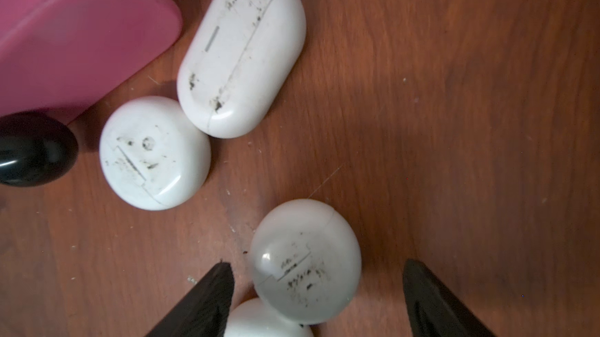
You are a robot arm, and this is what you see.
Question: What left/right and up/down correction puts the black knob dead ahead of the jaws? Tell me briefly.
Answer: You'd go 12 cm left and 4 cm up.

